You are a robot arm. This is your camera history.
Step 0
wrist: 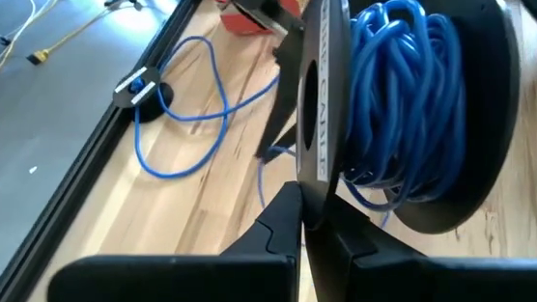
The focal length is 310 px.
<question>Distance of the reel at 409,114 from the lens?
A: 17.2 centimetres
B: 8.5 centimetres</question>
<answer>B</answer>
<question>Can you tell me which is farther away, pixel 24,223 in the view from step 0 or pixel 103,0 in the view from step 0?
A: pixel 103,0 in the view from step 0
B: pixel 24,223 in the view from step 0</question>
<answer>A</answer>
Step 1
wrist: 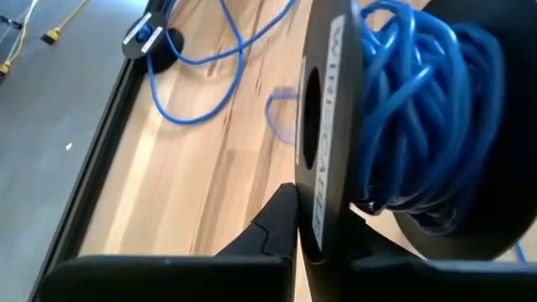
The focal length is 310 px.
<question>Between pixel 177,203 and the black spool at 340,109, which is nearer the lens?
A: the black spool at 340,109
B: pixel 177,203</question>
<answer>A</answer>
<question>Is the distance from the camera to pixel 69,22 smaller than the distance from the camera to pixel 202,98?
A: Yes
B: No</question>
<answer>B</answer>
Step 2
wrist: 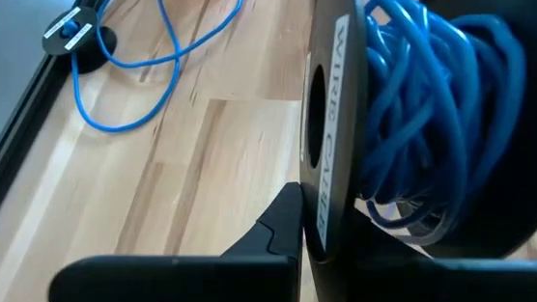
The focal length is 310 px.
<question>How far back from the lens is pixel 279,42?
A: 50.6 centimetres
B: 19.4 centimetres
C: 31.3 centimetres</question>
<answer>C</answer>
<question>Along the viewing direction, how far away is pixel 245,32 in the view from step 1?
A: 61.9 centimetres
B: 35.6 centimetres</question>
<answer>B</answer>
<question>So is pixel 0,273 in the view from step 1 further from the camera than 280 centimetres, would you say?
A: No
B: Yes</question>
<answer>A</answer>
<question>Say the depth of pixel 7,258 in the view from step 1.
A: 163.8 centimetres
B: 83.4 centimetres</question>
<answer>A</answer>
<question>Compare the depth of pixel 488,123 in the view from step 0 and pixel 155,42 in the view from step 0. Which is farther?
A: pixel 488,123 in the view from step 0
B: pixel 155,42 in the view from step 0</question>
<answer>B</answer>
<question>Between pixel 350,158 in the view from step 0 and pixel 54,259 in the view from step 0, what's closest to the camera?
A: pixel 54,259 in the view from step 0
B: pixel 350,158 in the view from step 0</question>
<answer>B</answer>
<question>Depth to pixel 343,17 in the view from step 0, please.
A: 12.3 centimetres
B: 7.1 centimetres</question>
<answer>B</answer>
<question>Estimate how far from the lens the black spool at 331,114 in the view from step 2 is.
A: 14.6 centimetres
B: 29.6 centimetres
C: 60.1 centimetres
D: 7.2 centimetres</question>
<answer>D</answer>
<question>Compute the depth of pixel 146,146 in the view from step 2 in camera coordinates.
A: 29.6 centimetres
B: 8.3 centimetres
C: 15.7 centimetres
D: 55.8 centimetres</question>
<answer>A</answer>
